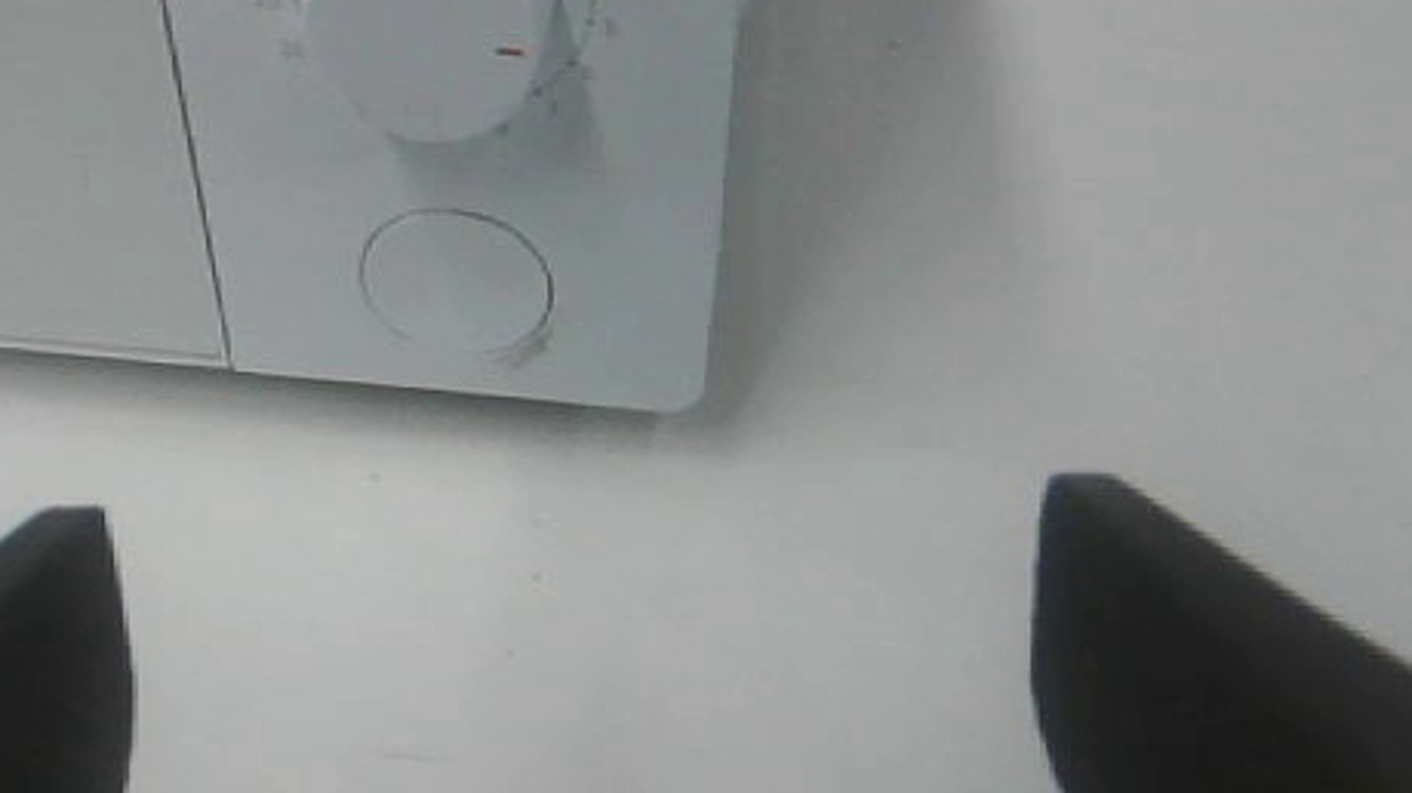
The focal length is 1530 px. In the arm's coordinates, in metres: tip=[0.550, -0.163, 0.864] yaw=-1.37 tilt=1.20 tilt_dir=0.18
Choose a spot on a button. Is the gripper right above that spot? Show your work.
Button: at (450, 287)
Going straight down, the gripper lands: below the picture
Gap right in the picture ~ -0.009 m
Gap up in the picture ~ 0.124 m
Picture right, in the arm's axes = (cos(yaw), sin(yaw)) = (cos(-1.37), sin(-1.37)) = (0.199, -0.980)
Picture up, in the arm's axes = (-sin(yaw), cos(yaw)) = (0.980, 0.199)
Move = gap right * picture right + gap up * picture up = -0.009 * (0.199, -0.980) + 0.124 * (0.980, 0.199) = (0.120, 0.033) m
New position = tip + move = (0.550, -0.163) + (0.120, 0.033) = (0.670, -0.130) m
Distance to move = sqrt(0.120**2 + 0.033**2) = 0.124 m
Lined up (within 0.02 m)? 0.124 >= 0.02, so no
